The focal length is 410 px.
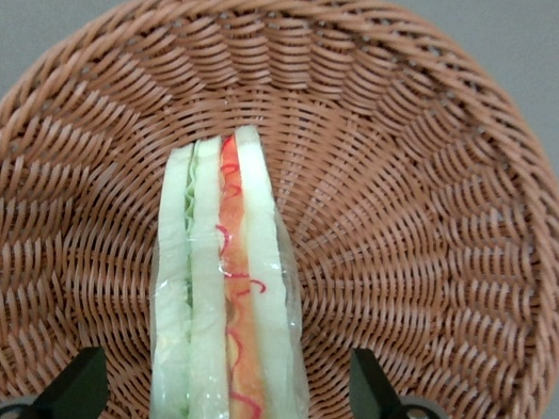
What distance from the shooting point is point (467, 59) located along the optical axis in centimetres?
18.0

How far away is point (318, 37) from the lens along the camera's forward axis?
0.617 feet

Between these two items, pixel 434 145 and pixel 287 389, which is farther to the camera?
pixel 434 145

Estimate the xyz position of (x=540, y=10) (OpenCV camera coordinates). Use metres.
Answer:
(0.144, -0.110, 0.238)

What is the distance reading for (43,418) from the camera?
107 millimetres

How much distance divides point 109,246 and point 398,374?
7.15 inches

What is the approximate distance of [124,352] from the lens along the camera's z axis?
23.2 cm

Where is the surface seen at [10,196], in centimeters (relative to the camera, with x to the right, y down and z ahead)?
(-12.9, -0.6, 19.2)

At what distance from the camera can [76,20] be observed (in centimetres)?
22.6

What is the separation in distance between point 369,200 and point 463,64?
0.079 m

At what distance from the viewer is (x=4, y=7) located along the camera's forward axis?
0.224m

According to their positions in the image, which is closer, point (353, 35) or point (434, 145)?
point (353, 35)

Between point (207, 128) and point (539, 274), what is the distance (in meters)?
0.178

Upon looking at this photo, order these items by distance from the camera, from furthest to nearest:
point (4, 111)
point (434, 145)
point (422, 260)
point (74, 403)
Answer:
point (422, 260) > point (434, 145) > point (4, 111) > point (74, 403)

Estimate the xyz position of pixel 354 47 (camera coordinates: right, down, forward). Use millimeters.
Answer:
(33, -72, 189)

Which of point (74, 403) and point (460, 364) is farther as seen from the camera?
point (460, 364)

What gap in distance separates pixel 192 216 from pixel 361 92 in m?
0.107

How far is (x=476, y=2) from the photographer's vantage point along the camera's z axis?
23.6 cm

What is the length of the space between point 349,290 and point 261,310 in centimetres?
10.3

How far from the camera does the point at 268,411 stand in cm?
12.7

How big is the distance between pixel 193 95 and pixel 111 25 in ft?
0.178

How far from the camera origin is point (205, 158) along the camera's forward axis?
175mm

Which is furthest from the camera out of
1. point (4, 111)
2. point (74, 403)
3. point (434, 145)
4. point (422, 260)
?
point (422, 260)
